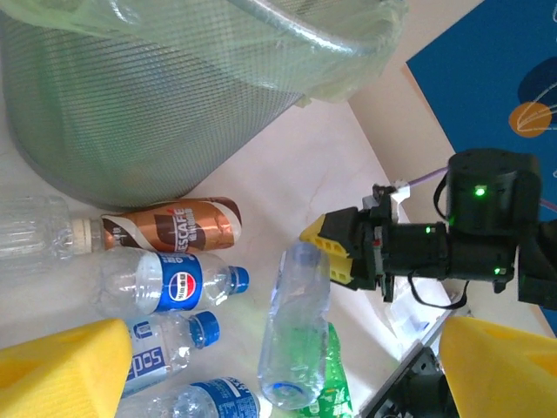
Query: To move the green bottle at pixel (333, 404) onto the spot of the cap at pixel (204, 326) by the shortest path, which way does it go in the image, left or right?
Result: left
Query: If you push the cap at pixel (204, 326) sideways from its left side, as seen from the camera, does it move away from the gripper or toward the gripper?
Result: toward the gripper
